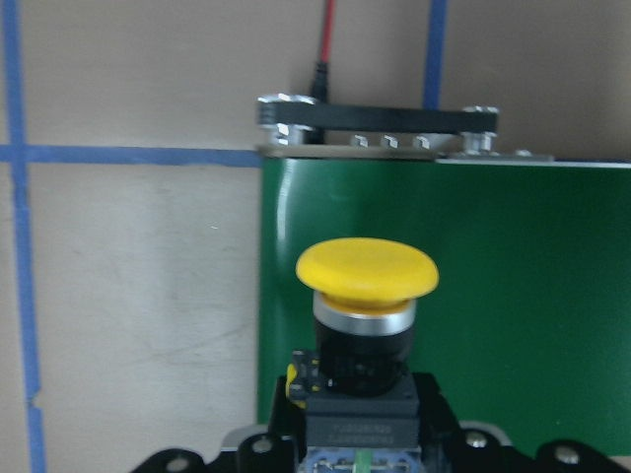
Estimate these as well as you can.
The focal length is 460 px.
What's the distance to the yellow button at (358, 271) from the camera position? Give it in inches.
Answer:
approx. 4.9 in
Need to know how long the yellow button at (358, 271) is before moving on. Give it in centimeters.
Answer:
approx. 4.0 cm
